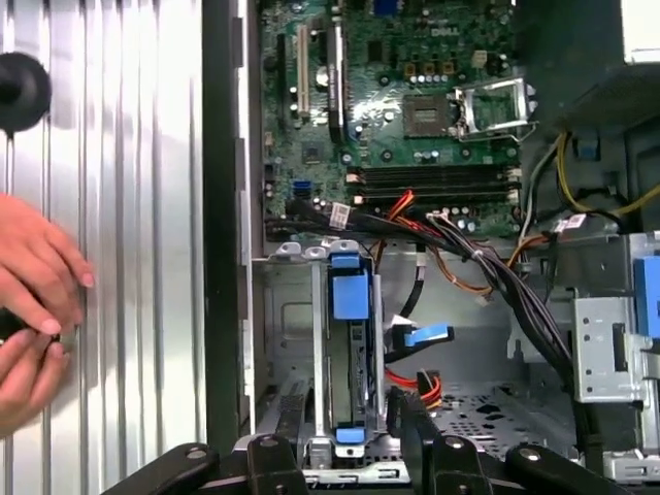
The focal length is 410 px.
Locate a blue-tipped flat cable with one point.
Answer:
(425, 335)

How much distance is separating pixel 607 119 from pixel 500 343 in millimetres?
221

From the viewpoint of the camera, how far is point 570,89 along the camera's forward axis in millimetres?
310

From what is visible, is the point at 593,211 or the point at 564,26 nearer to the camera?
the point at 564,26

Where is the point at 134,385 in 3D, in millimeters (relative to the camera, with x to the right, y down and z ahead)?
(-196, 135, 412)

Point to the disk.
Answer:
(351, 339)

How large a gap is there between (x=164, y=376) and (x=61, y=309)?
116mm

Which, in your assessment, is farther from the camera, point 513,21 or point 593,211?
point 513,21

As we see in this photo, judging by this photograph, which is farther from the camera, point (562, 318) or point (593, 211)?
point (562, 318)

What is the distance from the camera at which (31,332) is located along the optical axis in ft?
1.206

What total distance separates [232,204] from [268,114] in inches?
7.62

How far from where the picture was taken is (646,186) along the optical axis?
0.366 meters

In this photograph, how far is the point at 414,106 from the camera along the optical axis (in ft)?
1.287

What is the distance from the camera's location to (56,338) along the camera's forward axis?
0.394 m

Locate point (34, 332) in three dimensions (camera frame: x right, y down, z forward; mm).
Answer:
(-268, 74, 370)

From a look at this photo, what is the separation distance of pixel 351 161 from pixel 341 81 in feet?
0.274

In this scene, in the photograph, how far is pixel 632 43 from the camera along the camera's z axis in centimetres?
25.1

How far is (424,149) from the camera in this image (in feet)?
1.284

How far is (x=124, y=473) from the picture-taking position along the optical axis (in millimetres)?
409
